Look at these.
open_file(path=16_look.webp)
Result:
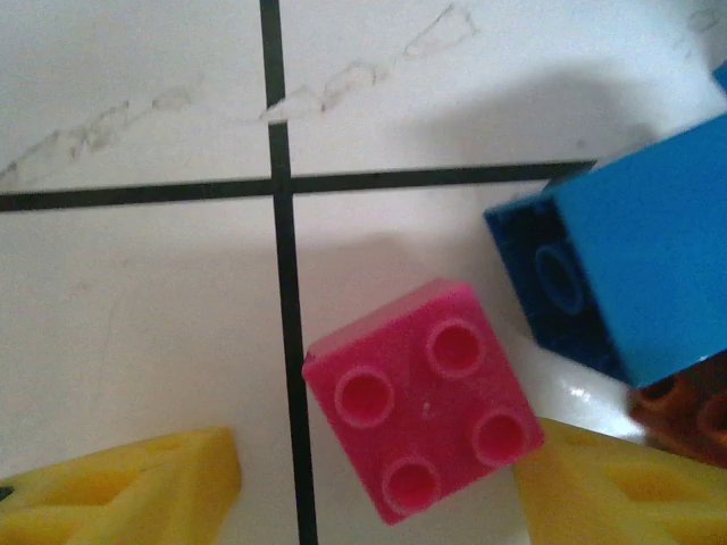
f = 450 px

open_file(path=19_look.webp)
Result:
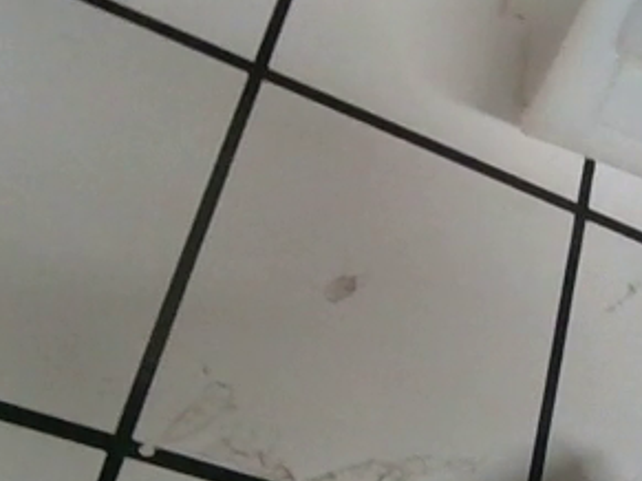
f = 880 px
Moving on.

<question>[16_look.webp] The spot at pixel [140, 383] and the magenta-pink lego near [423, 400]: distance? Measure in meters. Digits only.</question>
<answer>0.058</answer>
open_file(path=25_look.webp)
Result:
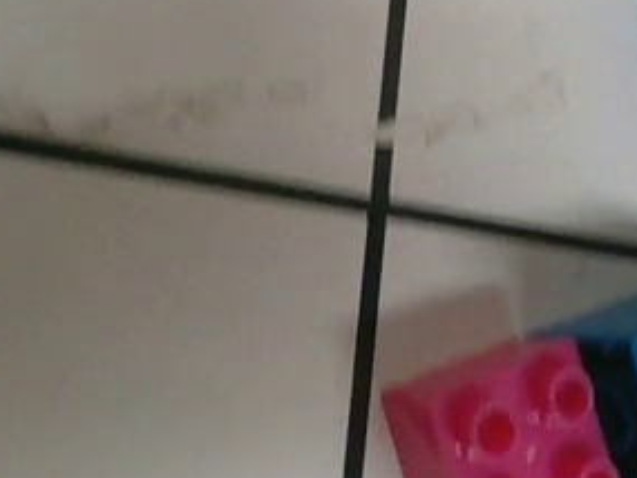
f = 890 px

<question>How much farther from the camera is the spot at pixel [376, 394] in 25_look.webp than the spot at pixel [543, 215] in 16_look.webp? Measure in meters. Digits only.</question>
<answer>0.087</answer>
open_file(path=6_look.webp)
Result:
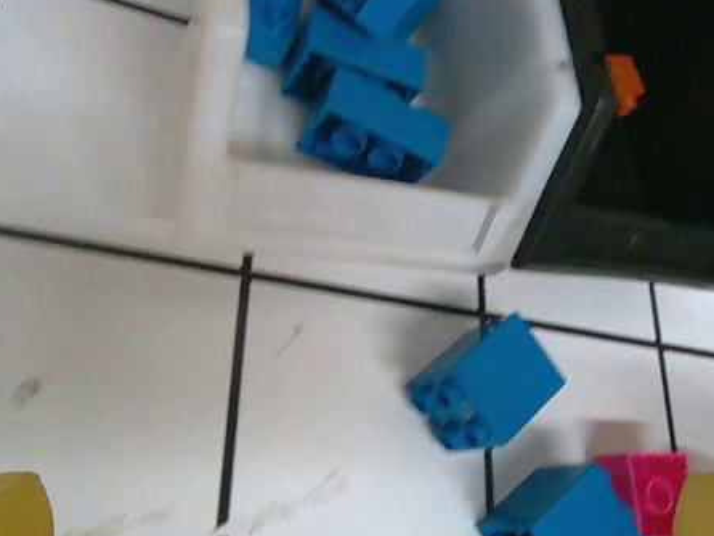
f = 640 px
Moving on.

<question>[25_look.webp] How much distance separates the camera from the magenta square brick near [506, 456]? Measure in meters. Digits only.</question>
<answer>0.148</answer>
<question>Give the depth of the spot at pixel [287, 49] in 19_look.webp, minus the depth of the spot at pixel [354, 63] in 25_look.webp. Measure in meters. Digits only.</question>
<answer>0.067</answer>
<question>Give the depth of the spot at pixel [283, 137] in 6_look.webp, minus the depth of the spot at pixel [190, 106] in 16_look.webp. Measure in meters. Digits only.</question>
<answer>0.158</answer>
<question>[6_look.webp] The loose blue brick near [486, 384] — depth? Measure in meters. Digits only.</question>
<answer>0.215</answer>
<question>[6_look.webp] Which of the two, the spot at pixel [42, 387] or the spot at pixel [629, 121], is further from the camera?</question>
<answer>spot at pixel [629, 121]</answer>
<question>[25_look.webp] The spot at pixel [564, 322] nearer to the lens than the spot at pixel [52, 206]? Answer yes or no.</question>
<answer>No</answer>
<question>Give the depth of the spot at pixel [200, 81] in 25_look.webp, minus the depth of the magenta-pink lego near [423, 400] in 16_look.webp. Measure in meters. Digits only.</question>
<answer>0.086</answer>
